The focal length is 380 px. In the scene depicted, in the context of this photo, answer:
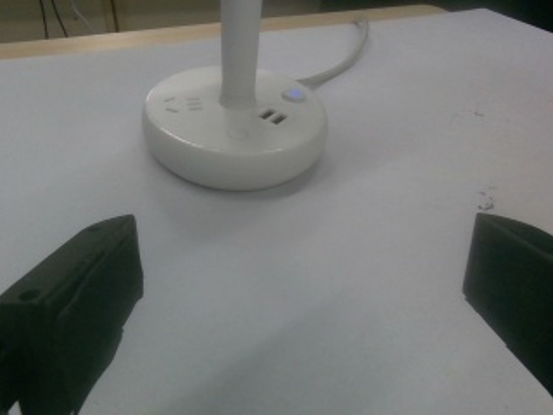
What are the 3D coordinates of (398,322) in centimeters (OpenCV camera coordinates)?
(5.4, 5.1, 16.9)

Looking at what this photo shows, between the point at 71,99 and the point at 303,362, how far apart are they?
250 mm

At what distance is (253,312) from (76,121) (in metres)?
0.188

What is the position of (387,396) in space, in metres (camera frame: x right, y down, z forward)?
(0.043, 0.073, 0.144)

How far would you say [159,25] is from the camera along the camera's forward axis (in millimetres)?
1424

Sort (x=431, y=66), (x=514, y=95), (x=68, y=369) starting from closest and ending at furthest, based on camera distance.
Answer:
(x=68, y=369)
(x=514, y=95)
(x=431, y=66)

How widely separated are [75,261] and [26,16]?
141.2 cm

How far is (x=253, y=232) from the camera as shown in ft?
0.652

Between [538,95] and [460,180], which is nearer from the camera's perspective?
[460,180]

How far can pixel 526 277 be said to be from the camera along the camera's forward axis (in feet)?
0.222

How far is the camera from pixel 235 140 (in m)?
0.207

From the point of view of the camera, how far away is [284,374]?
146 millimetres

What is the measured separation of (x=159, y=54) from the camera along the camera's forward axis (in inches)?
13.72

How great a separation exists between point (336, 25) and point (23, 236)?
41.9 cm

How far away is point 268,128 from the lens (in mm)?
220

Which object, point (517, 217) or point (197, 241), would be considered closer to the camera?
point (197, 241)

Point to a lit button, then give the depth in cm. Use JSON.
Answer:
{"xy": [294, 94], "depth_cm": 25.3}

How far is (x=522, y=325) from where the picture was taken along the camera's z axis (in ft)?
0.227
